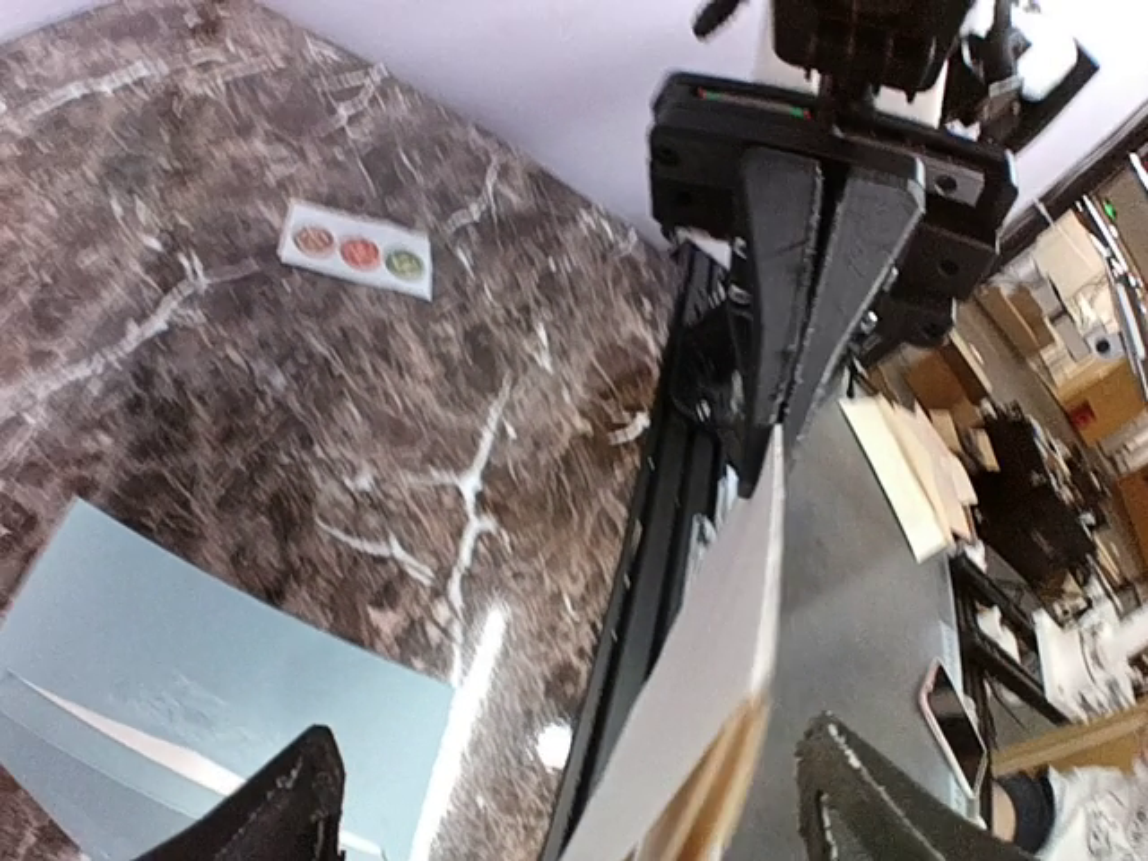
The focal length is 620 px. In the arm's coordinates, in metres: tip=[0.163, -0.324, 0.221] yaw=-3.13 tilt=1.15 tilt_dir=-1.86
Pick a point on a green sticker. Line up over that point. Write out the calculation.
Green sticker: pixel (404, 264)
Going straight down, the gripper lands at: (319, 785)
Gap right in the picture ≈ -0.007 m, after correcting for the viewing angle (in raw pixels, the point is right of the landing spot)
Gap up in the picture ≈ 0.352 m
Picture right, in the arm's axes = (cos(yaw), sin(yaw)) = (cos(-3.13), sin(-3.13)) = (-1.000, -0.012)
Picture up, in the arm's axes = (-sin(yaw), cos(yaw)) = (0.012, -1.000)
Move = gap right · picture right + gap up · picture up = -0.007 · (-1.000, -0.012) + 0.352 · (0.012, -1.000) = (0.011, -0.352) m
New position = tip + move = (0.163, -0.324) + (0.011, -0.352) = (0.174, -0.676) m
Length of the move = √(0.011² + (-0.352)²) = 0.352 m
Lined up before moving (within 0.02 m)? 0.352 ≥ 0.02, so no
